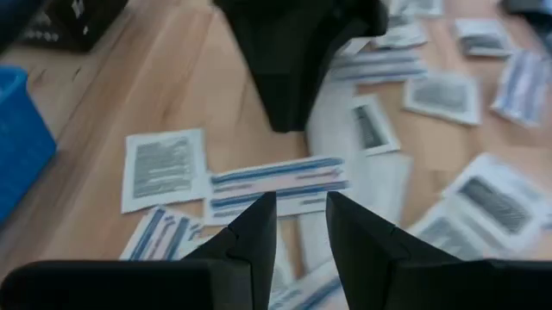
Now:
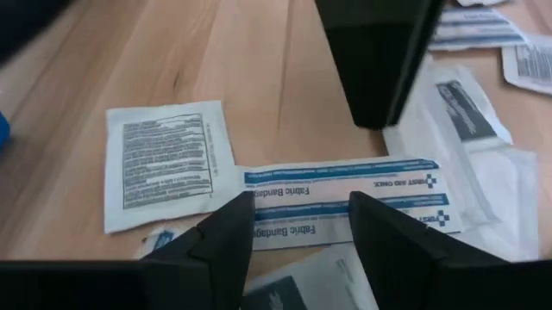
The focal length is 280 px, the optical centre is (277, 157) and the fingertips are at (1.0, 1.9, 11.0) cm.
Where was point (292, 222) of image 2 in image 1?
[239, 206]
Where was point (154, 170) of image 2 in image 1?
[154, 174]
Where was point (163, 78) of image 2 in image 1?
[157, 111]
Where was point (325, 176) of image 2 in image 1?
[264, 174]
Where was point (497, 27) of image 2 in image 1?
[407, 64]
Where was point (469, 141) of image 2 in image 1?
[367, 148]
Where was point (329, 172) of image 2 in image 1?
[267, 172]
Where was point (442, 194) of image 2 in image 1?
[342, 182]
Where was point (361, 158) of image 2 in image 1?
[289, 160]
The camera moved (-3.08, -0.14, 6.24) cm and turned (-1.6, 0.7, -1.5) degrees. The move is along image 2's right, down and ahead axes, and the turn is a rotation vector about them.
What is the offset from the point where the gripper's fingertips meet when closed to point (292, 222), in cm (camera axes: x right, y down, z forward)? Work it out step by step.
In image 1: (239, 206)
Lens distortion: small
Without the rotation = (239, 206) rotated by (1.6, -0.7, 1.5) degrees = (235, 197)
Disparity in x = 235 - 292 = -57 px
Pixels from centre = 235 - 277 = -42 px
Depth = (focal length * move right - pixels from centre * move ahead) / disparity = (280 * (-3.08) - (-42) * 6.24) / (-57) = (-862.4 - (-262.08)) / (-57) = -600.32 / (-57) = 10.5 cm
Right of the camera = (x - centre x) * depth / focal length = (292 - 277) * 10.5 / 280 = 0.6 cm
Down from the camera = (y - centre y) * depth / focal length = (222 - 157) * 10.5 / 280 = 2.4 cm
From the fingertips = (right, down, depth) - fingertips = (0.6, 2.4, 10.5) - (1.0, 1.9, 11.0) = (-0.4, 0.5, -0.5) cm
Between the fingers? yes
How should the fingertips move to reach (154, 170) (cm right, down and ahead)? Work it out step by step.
In image 1: (154, 174)
Lens distortion: small
Without the rotation = (154, 174) rotated by (1.6, -0.7, 1.5) degrees = (150, 163)
Disparity in y = 163 - 170 = -7 px, too small to triangulate
Depth by eye ≈ 11.4 cm
Right of the camera = (x - centre x) * depth / focal length = (154 - 277) * 11.4 / 280 = -5.0 cm
Down from the camera = (y - centre y) * depth / focal length = (170 - 157) * 11.4 / 280 = 0.5 cm
From the fingertips = (right, down, depth) - fingertips = (-5.0, 0.5, 11.4) - (1.0, 1.9, 11.0) = (-6.0, -1.4, 0.4) cm
Between the fingers? no
